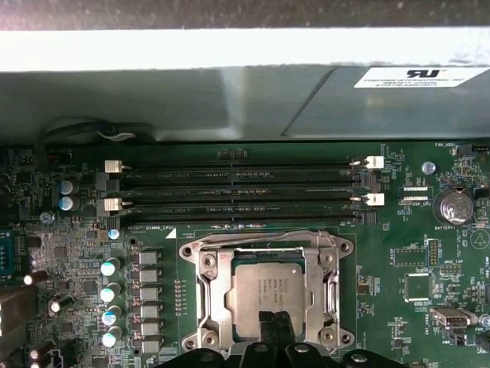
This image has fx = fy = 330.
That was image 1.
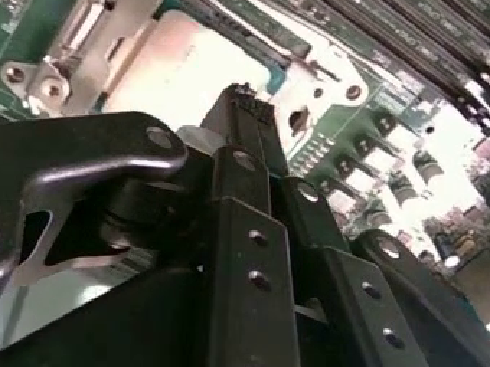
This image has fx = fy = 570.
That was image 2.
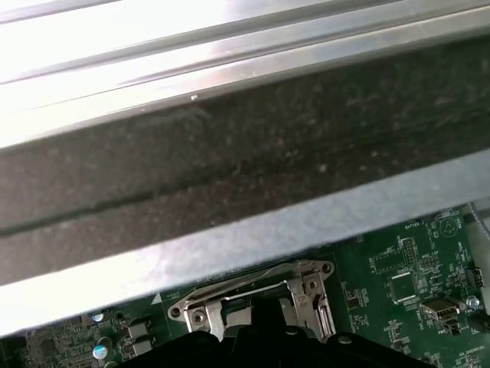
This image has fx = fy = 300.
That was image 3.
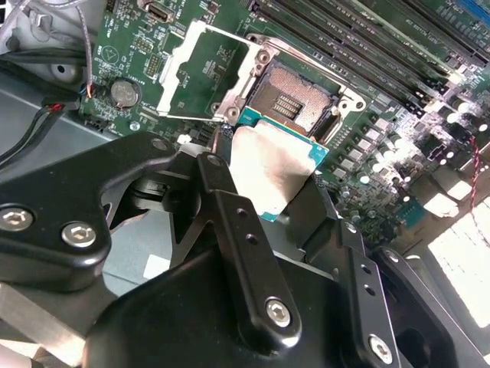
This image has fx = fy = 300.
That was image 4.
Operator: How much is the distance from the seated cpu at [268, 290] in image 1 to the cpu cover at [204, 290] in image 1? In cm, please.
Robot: 3.8
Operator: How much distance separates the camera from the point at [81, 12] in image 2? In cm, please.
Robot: 16.1
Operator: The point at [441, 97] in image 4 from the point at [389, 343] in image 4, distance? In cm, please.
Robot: 20.0
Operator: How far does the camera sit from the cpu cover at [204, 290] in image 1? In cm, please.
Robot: 19.0
